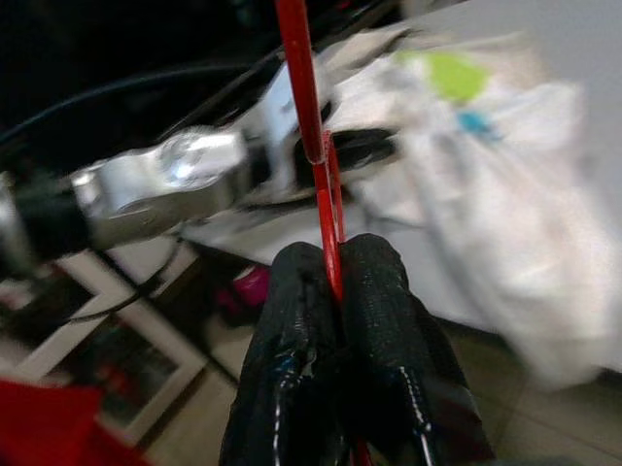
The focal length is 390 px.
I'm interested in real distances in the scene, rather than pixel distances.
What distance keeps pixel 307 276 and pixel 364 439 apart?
0.029 metres

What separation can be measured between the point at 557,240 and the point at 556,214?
2.4 cm

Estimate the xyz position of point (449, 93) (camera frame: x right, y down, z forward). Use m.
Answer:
(0.135, -0.132, 0.378)

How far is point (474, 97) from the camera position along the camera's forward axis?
372 mm

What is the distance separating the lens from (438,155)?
1.007 feet

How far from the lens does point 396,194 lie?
1.108ft

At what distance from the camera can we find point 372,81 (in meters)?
0.463

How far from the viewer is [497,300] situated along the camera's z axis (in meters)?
0.228

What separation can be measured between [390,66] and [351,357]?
18.12 inches

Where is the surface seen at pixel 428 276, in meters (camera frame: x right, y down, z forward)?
(0.078, 0.030, 0.258)

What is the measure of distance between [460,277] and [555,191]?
0.096 m

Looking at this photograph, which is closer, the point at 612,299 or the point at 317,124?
the point at 317,124

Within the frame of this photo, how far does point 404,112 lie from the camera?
0.383 metres

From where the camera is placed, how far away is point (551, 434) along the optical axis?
2.672 feet

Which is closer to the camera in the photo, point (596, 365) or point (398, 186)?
point (596, 365)

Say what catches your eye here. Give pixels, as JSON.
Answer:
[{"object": "red bar", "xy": [308, 106]}]

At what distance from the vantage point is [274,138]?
0.907ft
